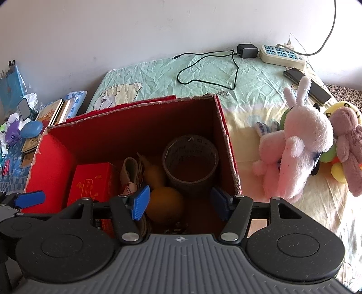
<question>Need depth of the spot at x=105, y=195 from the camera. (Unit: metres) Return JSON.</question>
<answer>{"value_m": 0.243}</answer>
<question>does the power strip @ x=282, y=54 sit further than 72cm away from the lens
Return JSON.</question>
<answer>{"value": false}</answer>
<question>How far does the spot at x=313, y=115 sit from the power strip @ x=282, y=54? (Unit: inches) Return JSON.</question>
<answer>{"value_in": 16.8}</answer>
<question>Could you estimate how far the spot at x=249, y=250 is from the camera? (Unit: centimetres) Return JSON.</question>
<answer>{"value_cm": 4.8}</answer>
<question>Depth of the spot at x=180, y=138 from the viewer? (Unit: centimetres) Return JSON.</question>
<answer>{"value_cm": 26.3}</answer>
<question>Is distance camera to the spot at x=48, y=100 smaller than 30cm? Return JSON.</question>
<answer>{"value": false}</answer>
